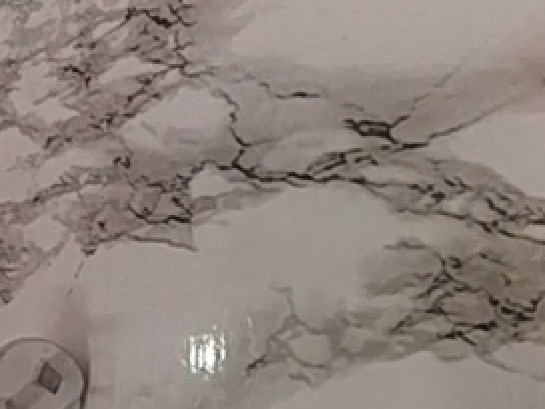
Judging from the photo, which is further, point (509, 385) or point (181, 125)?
point (181, 125)

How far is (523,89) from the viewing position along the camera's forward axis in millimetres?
162

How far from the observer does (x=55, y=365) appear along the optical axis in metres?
0.202

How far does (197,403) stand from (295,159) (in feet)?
0.239

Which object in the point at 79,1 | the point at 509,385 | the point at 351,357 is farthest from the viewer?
the point at 79,1

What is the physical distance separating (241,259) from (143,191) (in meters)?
0.047

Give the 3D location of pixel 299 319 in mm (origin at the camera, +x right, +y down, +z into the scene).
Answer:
(7, 30, 177)

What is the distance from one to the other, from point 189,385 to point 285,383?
1.24 inches

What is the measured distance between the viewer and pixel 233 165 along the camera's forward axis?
0.664ft

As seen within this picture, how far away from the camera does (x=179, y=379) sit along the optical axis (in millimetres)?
192

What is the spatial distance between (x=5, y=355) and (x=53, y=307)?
0.111ft

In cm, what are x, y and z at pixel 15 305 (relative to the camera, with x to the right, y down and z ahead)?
(-9.4, 3.4, 23.9)

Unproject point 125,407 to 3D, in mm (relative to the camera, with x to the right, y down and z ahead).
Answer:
(-46, 60, 200)

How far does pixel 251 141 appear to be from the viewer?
20.1 cm

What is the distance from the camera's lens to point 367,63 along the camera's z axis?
0.188 meters

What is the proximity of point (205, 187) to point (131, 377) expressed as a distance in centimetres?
6.1

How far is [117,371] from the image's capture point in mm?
205

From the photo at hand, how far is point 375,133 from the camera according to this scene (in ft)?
0.592

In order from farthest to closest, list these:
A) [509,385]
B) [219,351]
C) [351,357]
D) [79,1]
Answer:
[79,1]
[219,351]
[351,357]
[509,385]

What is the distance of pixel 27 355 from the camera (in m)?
0.199

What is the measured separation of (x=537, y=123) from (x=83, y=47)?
0.575ft

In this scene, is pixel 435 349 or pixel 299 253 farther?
pixel 299 253

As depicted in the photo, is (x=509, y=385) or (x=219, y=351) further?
(x=219, y=351)
